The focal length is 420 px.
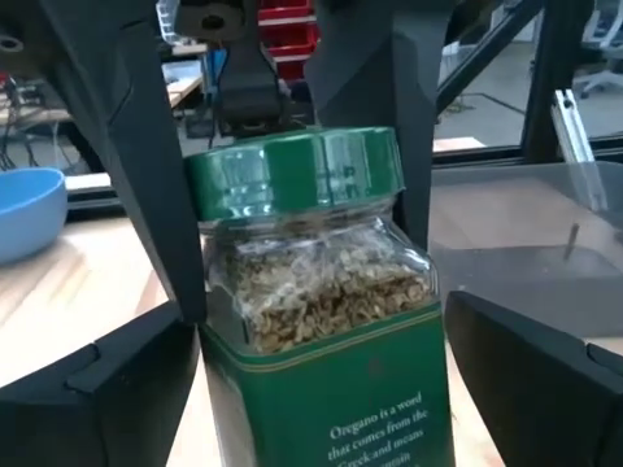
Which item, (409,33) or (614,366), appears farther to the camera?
(409,33)

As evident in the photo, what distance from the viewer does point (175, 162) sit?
79 mm

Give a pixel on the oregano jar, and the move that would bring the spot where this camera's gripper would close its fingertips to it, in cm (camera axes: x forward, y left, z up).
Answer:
(318, 310), offset (-3.4, 0.3, 0.6)

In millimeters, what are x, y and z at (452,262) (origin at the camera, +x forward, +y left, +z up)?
(276, -90, -19)

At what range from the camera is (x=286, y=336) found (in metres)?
0.07

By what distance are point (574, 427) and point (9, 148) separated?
2.06 metres

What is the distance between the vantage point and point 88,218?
20.24 inches

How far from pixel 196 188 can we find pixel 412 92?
0.194 feet

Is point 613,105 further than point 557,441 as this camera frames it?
Yes

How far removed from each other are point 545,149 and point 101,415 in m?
0.59

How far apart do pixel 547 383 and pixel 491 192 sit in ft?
1.14

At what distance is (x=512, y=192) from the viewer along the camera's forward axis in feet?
1.28

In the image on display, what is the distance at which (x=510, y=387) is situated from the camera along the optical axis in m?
0.08

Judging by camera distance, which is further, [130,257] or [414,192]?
[130,257]

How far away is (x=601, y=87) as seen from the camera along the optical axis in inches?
168.72

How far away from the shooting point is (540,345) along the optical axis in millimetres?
76

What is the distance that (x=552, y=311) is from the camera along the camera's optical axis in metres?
0.28

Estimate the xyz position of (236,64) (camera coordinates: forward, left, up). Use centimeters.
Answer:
(46.0, 8.3, 18.7)
